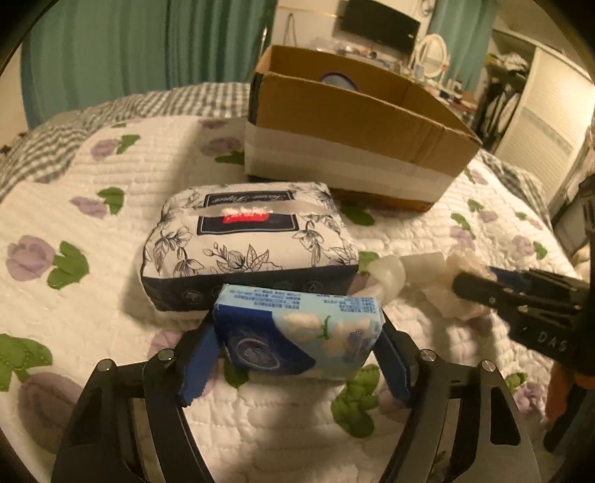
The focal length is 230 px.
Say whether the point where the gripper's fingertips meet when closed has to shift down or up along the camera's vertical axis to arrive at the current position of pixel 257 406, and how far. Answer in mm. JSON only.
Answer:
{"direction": "down", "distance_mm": 53}

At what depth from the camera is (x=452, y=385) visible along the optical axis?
0.057m

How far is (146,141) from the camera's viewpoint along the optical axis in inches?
8.46

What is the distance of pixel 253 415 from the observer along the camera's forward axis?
0.102 metres

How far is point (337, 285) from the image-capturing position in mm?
119

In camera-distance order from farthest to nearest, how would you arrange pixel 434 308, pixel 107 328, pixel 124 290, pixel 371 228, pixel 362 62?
pixel 362 62 → pixel 371 228 → pixel 434 308 → pixel 124 290 → pixel 107 328

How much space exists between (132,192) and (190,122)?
0.144 meters

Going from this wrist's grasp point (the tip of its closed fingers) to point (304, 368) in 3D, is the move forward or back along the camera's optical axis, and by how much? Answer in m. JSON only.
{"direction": "back", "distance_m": 0.029}

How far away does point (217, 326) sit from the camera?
0.094 metres

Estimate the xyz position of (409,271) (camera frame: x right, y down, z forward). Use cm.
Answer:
(8.1, 1.5, 14.8)

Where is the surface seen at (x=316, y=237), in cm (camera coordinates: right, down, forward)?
(1.1, -0.6, 11.4)

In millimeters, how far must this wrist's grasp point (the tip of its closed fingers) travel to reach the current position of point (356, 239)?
95

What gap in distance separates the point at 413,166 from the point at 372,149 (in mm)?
47

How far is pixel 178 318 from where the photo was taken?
0.400 ft

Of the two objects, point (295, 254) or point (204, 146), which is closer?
point (295, 254)

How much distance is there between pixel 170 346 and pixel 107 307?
0.157 feet

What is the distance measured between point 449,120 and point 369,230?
174 mm

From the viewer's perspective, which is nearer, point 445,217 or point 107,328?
point 107,328

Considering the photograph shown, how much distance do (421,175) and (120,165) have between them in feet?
1.031

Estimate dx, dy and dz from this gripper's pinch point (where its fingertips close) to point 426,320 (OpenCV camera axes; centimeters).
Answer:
(9.9, 1.8, 1.6)

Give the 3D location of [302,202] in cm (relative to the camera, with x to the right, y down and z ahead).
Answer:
(0.4, -2.7, 13.1)

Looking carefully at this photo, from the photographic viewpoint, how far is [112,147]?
196 millimetres

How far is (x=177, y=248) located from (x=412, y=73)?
2.367 m

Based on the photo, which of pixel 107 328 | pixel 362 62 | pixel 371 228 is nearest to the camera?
pixel 107 328

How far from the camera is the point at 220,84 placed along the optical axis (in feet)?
1.213

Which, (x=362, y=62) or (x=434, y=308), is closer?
(x=434, y=308)

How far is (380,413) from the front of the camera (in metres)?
0.105
